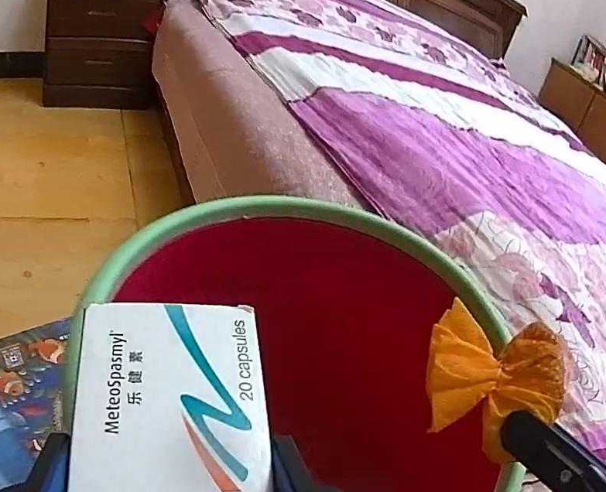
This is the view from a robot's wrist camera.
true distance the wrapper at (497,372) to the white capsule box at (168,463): 15 cm
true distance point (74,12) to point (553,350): 171 cm
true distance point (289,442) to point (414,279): 21 cm
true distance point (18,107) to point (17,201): 65 cm
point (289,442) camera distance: 11 cm
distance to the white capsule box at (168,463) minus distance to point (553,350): -9 cm
